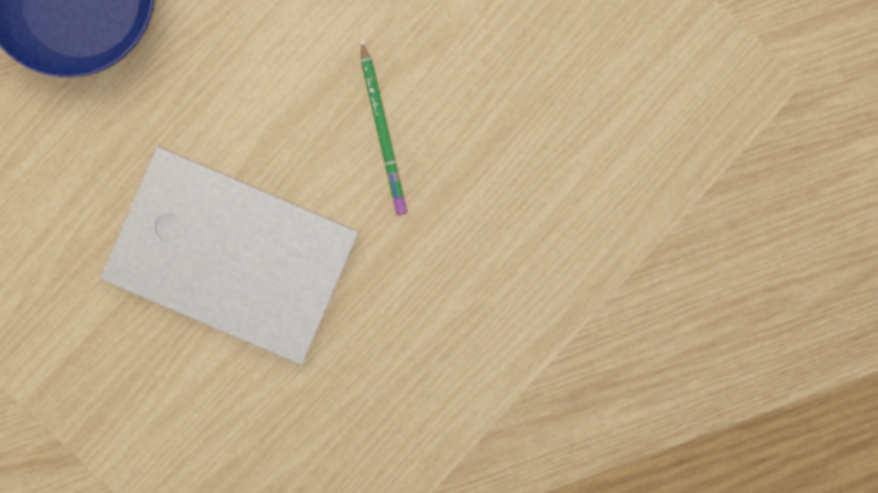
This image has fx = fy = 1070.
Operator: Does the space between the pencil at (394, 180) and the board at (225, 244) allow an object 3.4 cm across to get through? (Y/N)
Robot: N
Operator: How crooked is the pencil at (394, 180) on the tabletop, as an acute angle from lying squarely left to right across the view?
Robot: 77°
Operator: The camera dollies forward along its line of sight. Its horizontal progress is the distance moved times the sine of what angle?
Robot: 5°
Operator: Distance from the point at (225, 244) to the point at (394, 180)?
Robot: 10.3 cm
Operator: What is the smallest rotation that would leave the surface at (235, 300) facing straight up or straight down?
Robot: 0°
